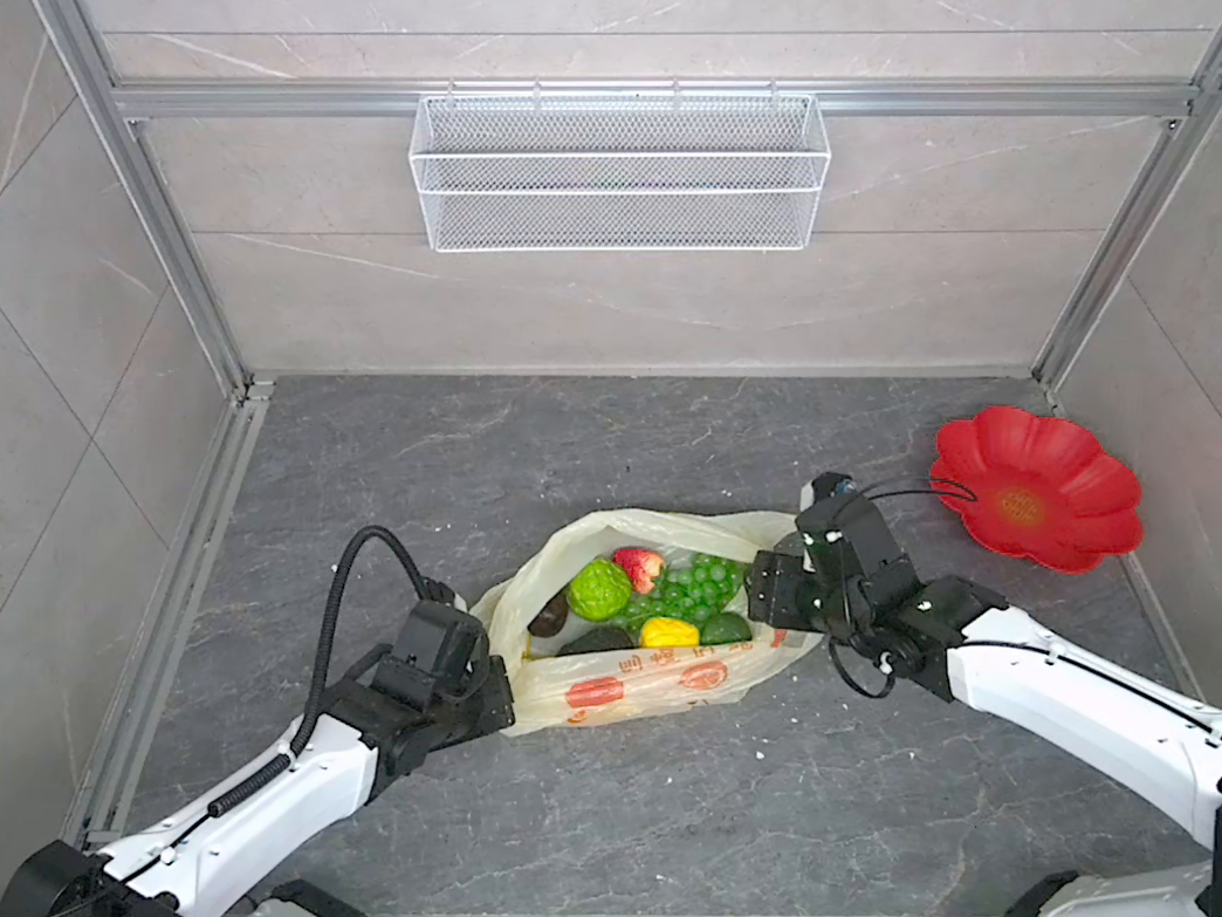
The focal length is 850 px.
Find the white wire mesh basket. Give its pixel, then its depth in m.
(516, 184), 0.901 m
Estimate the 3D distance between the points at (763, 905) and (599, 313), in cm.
74.7
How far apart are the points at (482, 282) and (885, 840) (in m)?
0.82
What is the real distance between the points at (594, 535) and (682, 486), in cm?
23.0
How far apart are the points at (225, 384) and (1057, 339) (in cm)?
120.3
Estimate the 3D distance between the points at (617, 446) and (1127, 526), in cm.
63.4
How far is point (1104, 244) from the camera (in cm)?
110.1
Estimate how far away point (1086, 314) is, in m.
1.17
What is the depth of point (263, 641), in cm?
97.5
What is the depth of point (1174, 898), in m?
0.52
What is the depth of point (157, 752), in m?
0.89
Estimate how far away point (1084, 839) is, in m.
0.83
